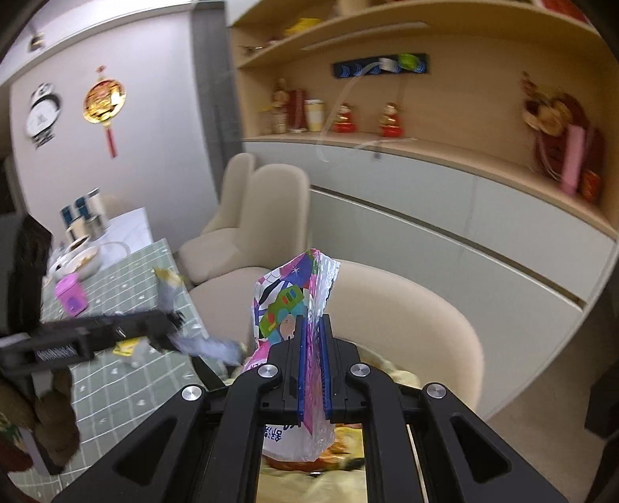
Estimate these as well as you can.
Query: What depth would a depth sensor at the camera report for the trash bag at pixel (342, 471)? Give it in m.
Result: ~0.18 m
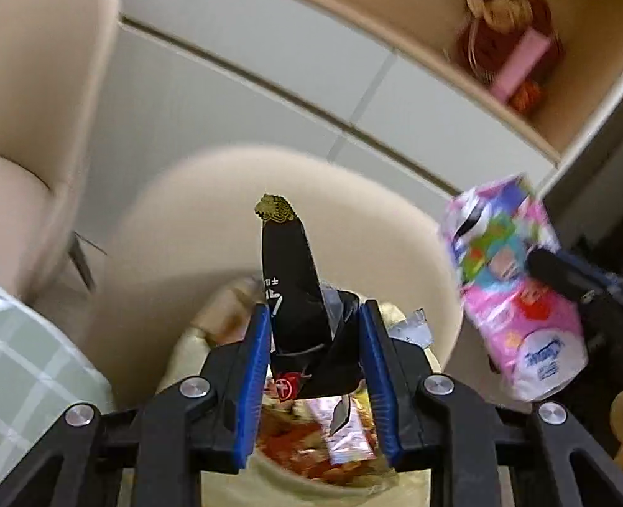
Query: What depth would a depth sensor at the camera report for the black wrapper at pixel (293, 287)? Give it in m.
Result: ~0.12 m
